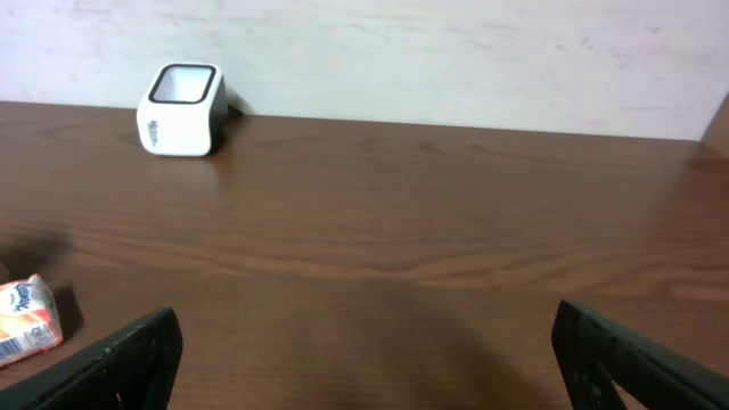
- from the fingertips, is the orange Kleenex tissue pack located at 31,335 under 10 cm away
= No
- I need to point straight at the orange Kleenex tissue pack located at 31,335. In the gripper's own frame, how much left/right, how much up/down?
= Left: 21.2 cm, down: 10.4 cm
